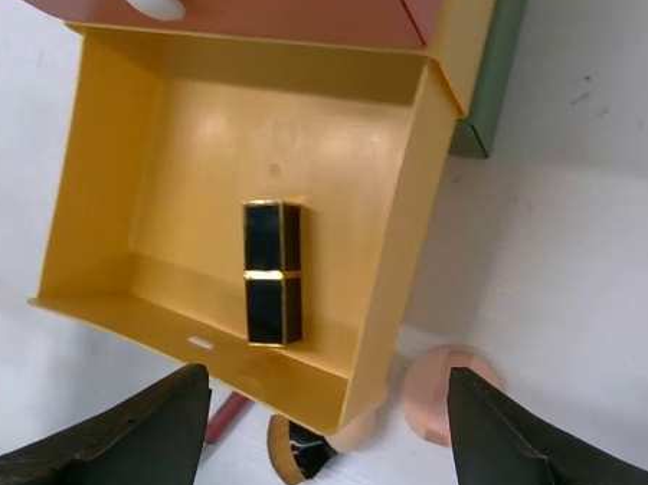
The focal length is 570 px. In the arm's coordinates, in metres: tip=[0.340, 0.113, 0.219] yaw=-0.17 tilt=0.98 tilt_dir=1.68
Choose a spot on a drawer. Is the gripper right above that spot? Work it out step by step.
Drawer: pixel (321, 3)
Spot straight below the gripper: (470, 355)
Error right in the picture ≈ -0.012 m
Error up in the picture ≈ 0.117 m
Picture right, in the arm's axes = (cos(yaw), sin(yaw)) = (cos(-0.17), sin(-0.17)) = (0.986, -0.169)
Picture up, in the arm's axes = (-sin(yaw), cos(yaw)) = (0.169, 0.986)
Move = error right * picture right + error up * picture up = -0.012 * (0.986, -0.169) + 0.117 * (0.169, 0.986) = (0.008, 0.117) m
Target = tip + move = (0.340, 0.113) + (0.008, 0.117) = (0.348, 0.230) m
Distance to move = sqrt(0.008^2 + 0.117^2) = 0.117 m
Lined up (within 0.02 m)? 0.117 >= 0.02, so no
